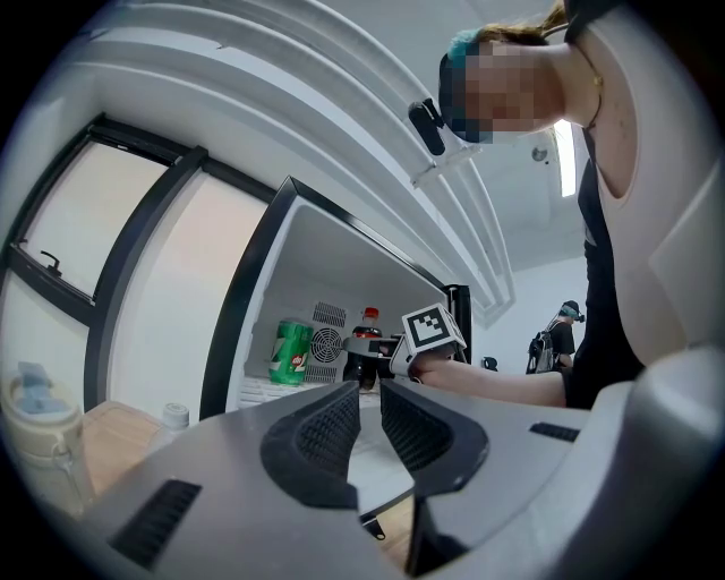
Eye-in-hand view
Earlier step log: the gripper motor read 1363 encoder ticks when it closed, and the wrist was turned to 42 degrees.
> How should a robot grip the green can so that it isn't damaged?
Grip it gently around its sides, since a can may dent if squeezed hard.
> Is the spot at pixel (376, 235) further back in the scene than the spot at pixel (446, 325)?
Yes.
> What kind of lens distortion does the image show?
Strong fisheye curvature with dark corners
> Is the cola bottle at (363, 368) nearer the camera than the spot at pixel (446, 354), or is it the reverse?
The spot at pixel (446, 354).
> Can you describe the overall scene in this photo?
A gripper's dark ridged jaws point towards a small open fridge holding drinks, while a person in light clothing leans in from the right with another gripper device. The room is white with dark-framed windows on the left, and another person stands in the background.
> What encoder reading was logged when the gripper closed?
1363 encoder ticks
